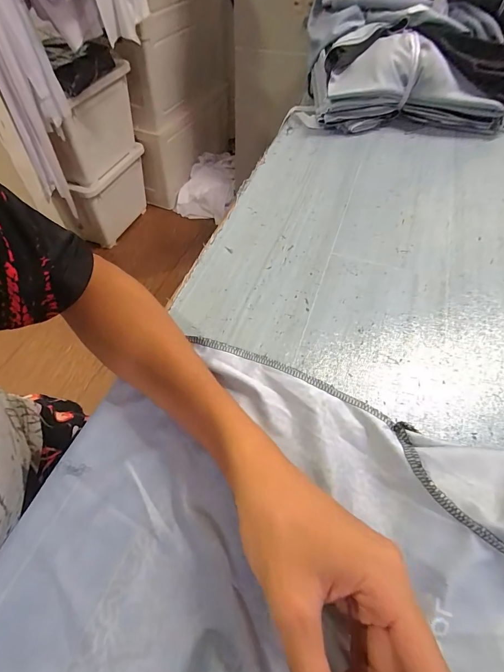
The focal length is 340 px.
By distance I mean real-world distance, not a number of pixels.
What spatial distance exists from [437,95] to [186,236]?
3.719 ft

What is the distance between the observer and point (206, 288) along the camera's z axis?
36.8 cm

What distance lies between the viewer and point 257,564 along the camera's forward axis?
0.183 m

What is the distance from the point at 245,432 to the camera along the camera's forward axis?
21.7 cm

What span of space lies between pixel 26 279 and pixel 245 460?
201 millimetres

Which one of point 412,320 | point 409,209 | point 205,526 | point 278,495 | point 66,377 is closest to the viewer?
point 278,495

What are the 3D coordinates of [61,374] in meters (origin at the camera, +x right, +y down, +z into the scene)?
(-0.603, 0.118, 1.049)

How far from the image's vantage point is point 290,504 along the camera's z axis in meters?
0.191

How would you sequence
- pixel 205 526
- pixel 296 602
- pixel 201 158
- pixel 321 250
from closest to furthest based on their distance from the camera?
pixel 296 602, pixel 205 526, pixel 321 250, pixel 201 158

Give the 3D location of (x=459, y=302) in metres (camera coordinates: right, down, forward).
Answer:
(0.215, -0.037, 0.378)

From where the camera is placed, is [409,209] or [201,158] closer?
[409,209]

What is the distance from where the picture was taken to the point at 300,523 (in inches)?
7.30

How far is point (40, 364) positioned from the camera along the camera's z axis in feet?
3.436

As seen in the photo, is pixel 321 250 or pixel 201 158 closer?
pixel 321 250

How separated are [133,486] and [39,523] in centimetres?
6.7

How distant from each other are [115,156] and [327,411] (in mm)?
1386

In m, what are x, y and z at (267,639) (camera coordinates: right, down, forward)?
(0.007, 0.171, 0.207)

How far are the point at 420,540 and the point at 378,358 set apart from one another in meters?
0.143

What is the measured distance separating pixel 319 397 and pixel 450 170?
463mm

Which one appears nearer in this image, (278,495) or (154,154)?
(278,495)

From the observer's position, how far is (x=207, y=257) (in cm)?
39.3

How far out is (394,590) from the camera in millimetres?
167

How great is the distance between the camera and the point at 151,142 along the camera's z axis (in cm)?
135.6
